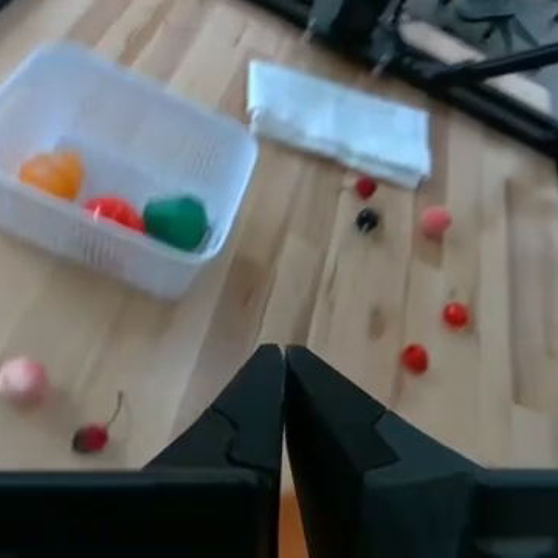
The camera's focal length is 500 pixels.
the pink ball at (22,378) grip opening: 3.4 cm
